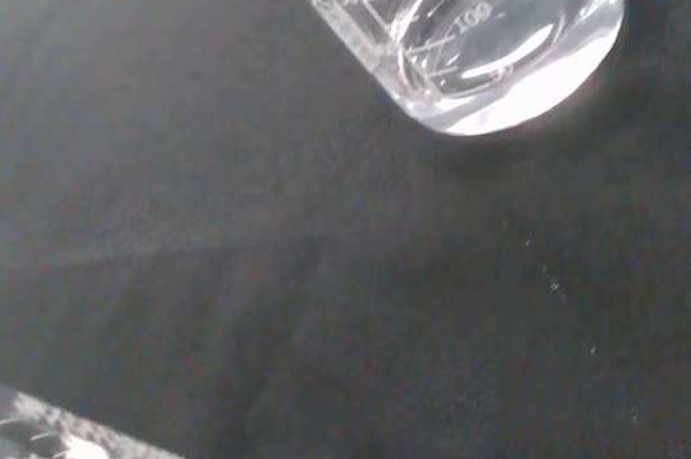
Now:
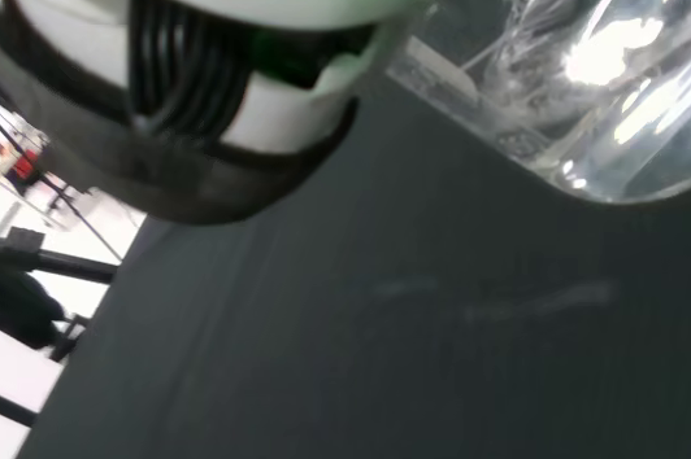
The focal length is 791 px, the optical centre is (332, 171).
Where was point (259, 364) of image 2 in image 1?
[120, 19]
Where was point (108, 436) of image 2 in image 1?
out of view
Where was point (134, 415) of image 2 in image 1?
out of view
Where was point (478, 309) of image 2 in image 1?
out of view
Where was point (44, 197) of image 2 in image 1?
out of view
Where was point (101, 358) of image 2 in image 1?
out of view
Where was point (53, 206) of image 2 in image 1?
out of view
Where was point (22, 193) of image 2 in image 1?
out of view
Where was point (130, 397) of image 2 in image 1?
out of view
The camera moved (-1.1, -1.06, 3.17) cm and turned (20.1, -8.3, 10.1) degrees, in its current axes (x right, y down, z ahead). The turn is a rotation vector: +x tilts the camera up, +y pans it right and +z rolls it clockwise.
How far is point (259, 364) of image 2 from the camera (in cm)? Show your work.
Same point in image 1: (120, 19)
Lens distortion: small
With the camera's turn undone = (120, 19) rotated by (-20.1, 8.3, -10.1) degrees = (241, 328)
Disparity in y = 328 - 364 = -36 px
Pixels from centre = 328 - 171 = 157 px
Depth = (focal length * move down - pixels from centre * move ahead) / disparity = (791 * (-1.06) - 157 * 3.17) / (-36) = (-838.46 - 497.69) / (-36) = -1336.15 / (-36) = 37.1 cm
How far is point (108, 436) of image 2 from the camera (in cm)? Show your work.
Same point in image 1: out of view, so can't triangulate
Depth by eye: about 45.6 cm
